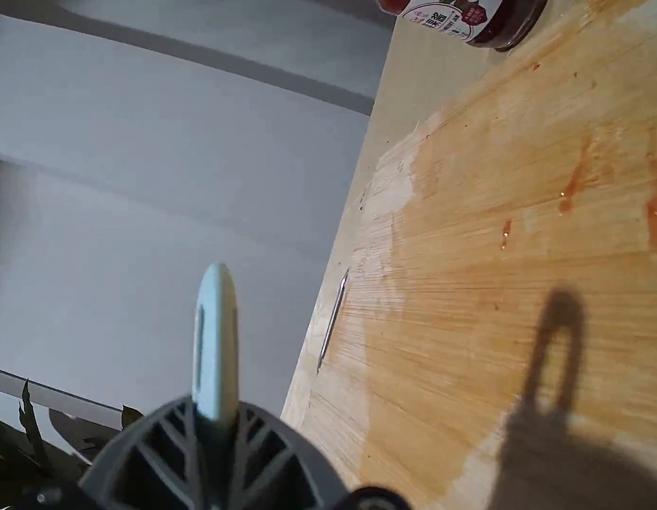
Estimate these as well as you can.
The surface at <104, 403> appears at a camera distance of 1596 millimetres.
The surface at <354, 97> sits 1875 millimetres from the camera.
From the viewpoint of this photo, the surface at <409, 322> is 224 millimetres away.
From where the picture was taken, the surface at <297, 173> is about 1616 millimetres away.
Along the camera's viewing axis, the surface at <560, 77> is 169 millimetres out.
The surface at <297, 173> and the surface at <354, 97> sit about 472 millimetres from each other.
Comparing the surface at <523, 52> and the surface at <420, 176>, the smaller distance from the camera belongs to the surface at <523, 52>.
